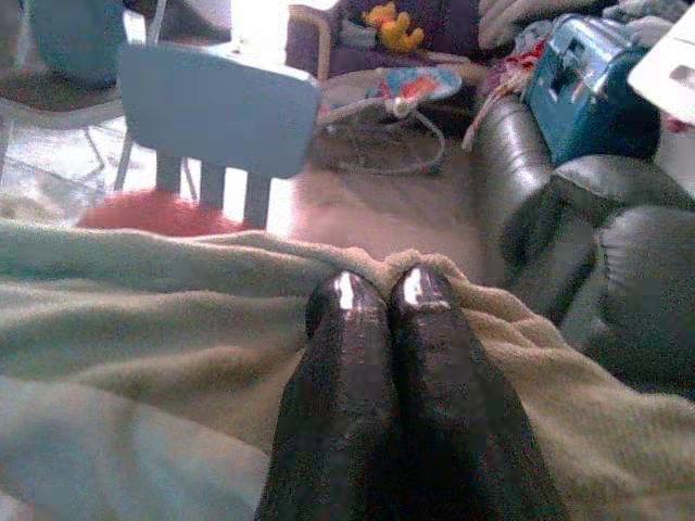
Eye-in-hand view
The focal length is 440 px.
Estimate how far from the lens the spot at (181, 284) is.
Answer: 112 mm
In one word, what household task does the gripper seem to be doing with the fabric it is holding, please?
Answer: Folding
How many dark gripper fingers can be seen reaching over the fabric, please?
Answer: Two fingers
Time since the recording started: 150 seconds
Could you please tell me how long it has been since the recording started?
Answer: It has been 150 seconds since the recording started.
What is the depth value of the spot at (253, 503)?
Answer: 69 mm
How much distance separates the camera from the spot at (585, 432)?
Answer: 79 mm
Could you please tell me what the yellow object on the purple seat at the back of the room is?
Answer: It is a yellow stuffed toy.
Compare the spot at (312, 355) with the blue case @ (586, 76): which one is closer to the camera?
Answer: The spot at (312, 355)
